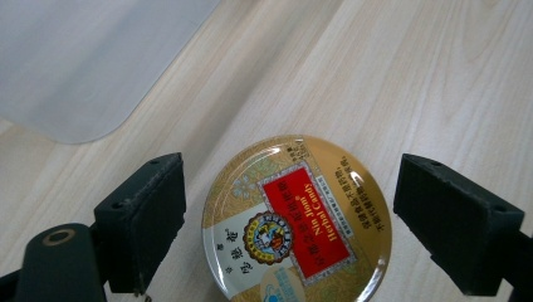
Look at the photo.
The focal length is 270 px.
**I need the width of the red label. Reply in plain English.**
Just about 1.5 cm.

**Whats the length of the red label
Reply in plain English.**
3.6 cm or so.

**What's the depth to the red label? Reply in plain English.**
Around 9.7 cm.

